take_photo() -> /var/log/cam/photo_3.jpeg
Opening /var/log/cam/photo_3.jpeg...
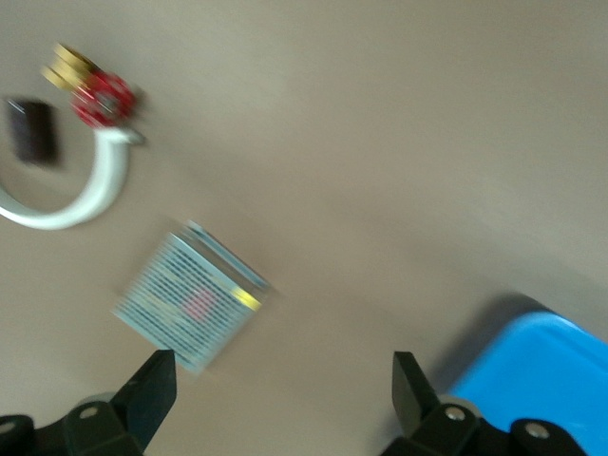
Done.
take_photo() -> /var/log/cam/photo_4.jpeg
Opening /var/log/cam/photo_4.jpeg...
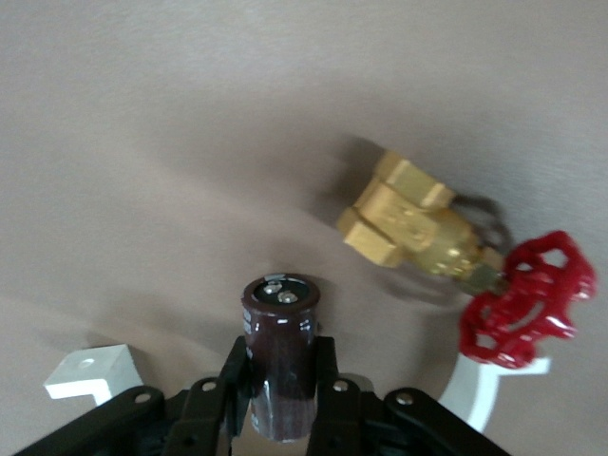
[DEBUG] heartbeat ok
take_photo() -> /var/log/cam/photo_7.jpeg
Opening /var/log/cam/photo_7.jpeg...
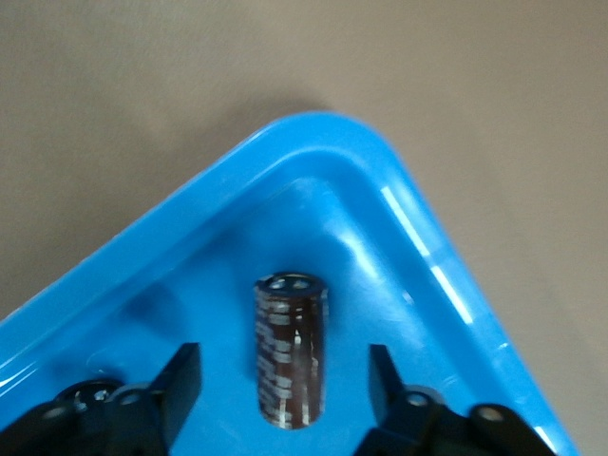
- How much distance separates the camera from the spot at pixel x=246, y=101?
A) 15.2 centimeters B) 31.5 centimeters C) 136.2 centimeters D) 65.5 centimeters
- A
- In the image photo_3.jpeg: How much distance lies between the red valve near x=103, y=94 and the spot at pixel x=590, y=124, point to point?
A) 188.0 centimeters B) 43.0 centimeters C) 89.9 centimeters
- B
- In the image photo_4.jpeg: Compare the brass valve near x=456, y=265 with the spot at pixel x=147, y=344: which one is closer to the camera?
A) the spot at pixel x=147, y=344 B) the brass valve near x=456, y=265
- B
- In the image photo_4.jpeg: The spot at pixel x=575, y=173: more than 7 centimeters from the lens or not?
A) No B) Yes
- B
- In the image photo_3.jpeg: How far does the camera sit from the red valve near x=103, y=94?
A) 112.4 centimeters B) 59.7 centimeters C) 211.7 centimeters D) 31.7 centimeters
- D
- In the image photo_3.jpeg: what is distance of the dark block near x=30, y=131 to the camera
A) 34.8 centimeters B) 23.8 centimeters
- A
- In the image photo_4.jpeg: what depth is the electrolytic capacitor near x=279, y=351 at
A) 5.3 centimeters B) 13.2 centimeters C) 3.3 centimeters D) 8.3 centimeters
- B
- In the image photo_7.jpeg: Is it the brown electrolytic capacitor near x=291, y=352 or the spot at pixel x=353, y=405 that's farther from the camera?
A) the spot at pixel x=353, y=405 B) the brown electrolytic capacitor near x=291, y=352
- A
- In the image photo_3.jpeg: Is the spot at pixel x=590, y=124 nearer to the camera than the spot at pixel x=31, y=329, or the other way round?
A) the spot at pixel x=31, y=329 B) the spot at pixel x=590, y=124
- B
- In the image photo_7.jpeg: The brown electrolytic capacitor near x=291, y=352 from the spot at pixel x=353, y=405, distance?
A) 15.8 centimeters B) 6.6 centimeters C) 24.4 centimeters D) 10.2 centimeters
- B
